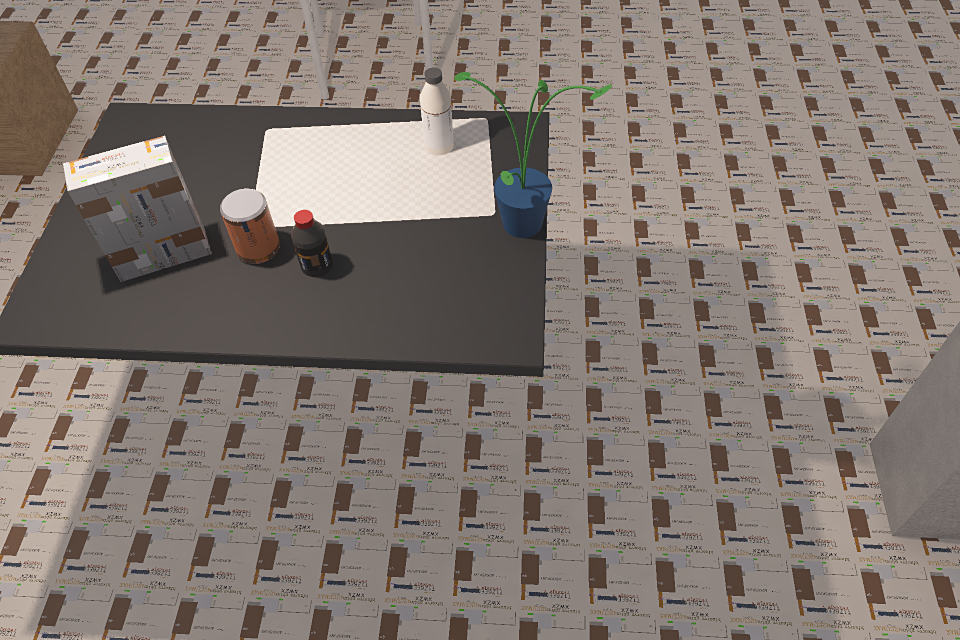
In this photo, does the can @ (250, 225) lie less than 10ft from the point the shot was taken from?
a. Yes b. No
a
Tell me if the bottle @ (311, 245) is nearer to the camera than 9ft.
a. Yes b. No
a
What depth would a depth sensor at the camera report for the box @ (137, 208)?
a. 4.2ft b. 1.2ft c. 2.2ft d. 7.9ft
a
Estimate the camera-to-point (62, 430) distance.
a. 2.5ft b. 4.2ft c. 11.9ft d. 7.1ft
d
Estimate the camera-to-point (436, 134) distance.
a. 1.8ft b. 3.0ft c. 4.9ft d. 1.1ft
c
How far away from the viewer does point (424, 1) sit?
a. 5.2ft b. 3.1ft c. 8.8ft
c
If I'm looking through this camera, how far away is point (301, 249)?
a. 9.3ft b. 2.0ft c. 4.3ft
c
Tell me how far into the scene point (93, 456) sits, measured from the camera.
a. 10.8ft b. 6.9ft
b
